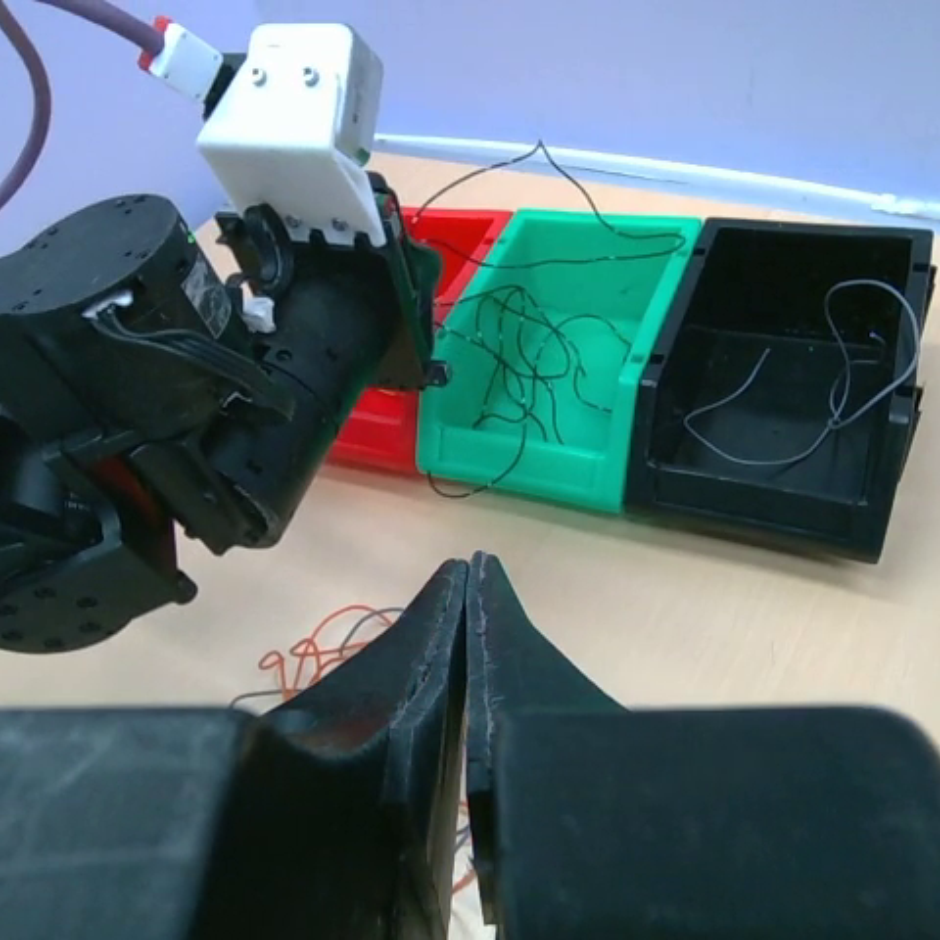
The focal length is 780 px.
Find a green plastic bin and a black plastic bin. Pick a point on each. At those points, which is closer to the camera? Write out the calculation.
Green plastic bin: pixel (608, 298), depth ≈ 50.6 cm
Black plastic bin: pixel (756, 282), depth ≈ 45.2 cm
Depths: 45.2 < 50.6
Closer to the camera: black plastic bin
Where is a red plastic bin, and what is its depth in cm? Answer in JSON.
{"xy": [382, 425], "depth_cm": 44.2}
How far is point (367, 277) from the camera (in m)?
0.305
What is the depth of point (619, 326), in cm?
51.3
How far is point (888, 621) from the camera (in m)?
0.351
